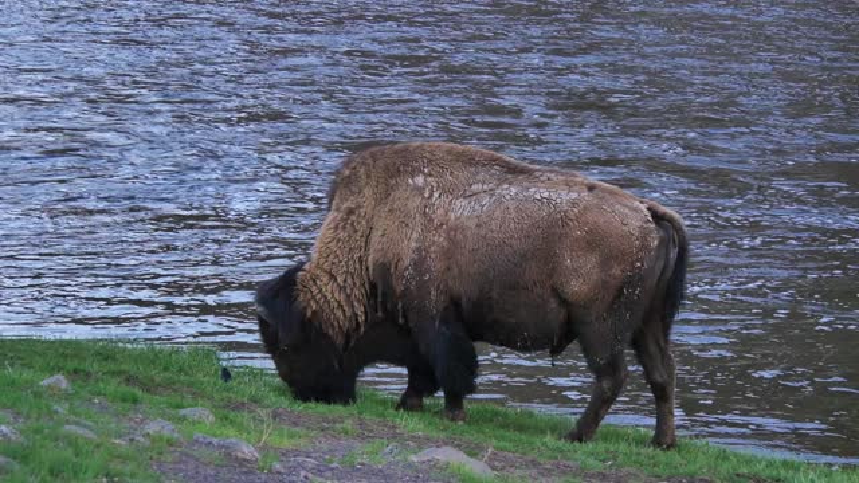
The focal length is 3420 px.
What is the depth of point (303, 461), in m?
16.719
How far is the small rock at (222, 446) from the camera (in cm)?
1660.9
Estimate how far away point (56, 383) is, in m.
18.953
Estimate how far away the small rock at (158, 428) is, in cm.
1700.0
